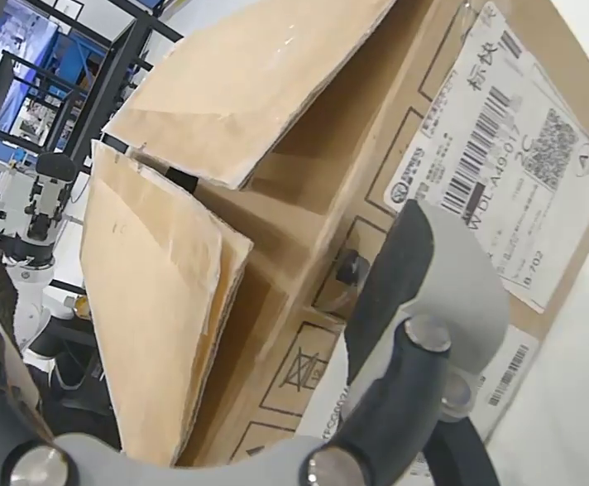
the white label at (518, 141) depth estimate: 18 centimetres
estimated depth of the spot at pixel (22, 214): 49 centimetres
distance camera to the spot at pixel (553, 72): 18 centimetres
the white label at (518, 141) distance from the spot at pixel (553, 72): 3 centimetres
the spot at pixel (562, 56) distance from viewpoint: 18 centimetres
camera-to-spot at pixel (462, 75) distance: 15 centimetres
the spot at pixel (572, 450) camera distance: 22 centimetres
